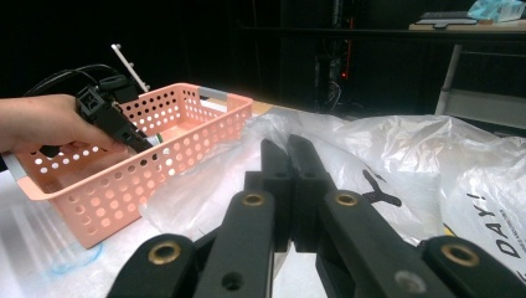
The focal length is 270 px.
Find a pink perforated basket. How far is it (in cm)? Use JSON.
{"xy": [96, 183], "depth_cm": 27.2}
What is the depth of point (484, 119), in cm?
140.0
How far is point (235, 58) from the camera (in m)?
1.470
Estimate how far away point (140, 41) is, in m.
1.147
